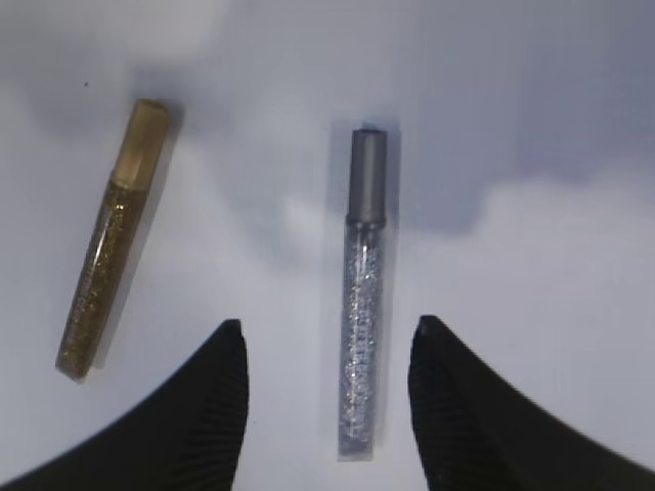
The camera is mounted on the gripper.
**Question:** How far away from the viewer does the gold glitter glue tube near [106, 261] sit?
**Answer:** 20 centimetres

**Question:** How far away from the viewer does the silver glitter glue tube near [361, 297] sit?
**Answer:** 17 centimetres

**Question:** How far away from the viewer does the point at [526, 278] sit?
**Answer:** 17 centimetres

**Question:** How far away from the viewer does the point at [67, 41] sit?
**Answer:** 19 centimetres

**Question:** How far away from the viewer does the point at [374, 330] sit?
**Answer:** 18 centimetres

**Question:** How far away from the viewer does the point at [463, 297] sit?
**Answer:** 18 centimetres

